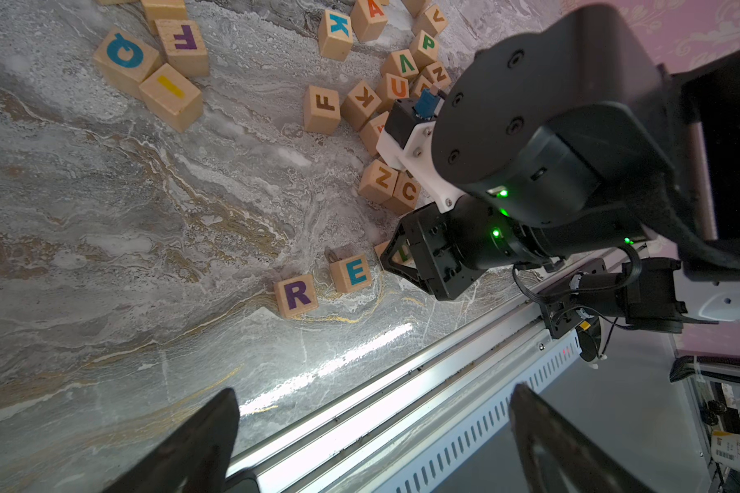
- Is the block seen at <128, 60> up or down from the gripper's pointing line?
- Up
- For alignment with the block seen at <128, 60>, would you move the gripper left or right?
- Left
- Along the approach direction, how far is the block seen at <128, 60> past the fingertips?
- 176 millimetres
